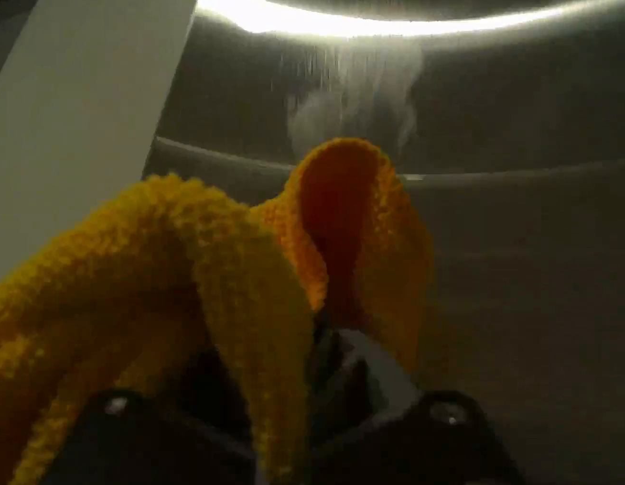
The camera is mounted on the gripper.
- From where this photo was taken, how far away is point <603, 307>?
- Approx. 5.3 inches.
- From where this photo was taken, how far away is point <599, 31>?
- Approx. 6.4 inches.
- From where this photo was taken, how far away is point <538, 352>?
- Approx. 5.3 inches.
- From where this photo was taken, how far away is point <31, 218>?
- Approx. 12.1 inches.
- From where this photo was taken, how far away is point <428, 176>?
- Approx. 6.6 inches.
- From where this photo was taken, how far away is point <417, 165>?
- Approx. 6.7 inches.
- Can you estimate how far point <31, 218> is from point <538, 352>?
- Approx. 12.5 inches.
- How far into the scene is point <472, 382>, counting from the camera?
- Approx. 5.4 inches.
